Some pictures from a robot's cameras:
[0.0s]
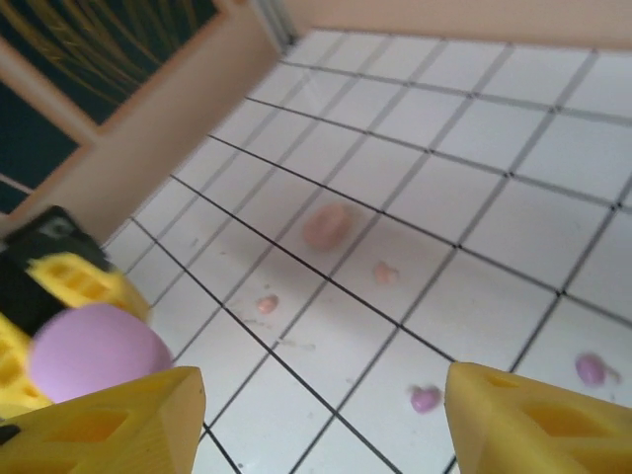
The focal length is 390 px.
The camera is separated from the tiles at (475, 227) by 40 centimeters.
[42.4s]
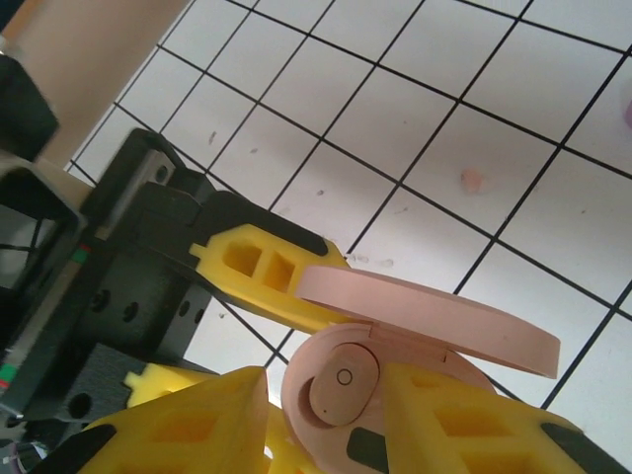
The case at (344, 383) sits 10 centimeters from the camera.
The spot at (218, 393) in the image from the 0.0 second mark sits 42 centimeters from the camera.
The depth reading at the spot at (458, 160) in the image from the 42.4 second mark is 36 centimeters.
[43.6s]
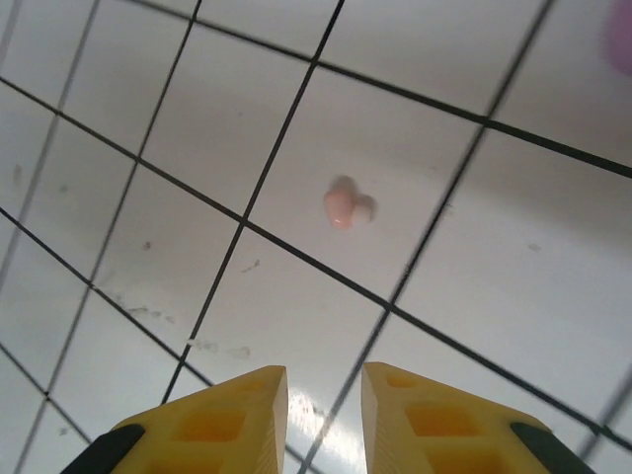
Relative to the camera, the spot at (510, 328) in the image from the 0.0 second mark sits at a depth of 33 centimeters.
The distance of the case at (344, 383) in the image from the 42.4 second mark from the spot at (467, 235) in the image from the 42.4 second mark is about 27 centimeters.
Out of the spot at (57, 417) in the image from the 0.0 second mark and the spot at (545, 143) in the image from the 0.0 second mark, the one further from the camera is the spot at (545, 143) in the image from the 0.0 second mark.
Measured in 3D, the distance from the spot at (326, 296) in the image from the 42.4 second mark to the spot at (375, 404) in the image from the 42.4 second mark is 4 centimeters.
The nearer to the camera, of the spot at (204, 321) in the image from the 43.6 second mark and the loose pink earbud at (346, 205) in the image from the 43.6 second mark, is the loose pink earbud at (346, 205) in the image from the 43.6 second mark.
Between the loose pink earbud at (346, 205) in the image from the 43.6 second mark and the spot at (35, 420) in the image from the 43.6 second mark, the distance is 31 centimeters.
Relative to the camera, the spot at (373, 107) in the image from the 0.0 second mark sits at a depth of 56 centimeters.
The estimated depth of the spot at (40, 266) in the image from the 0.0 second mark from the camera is 19 centimeters.
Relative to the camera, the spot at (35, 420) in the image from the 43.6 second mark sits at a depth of 31 centimeters.
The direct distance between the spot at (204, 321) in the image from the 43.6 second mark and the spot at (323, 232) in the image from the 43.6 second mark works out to 10 centimeters.
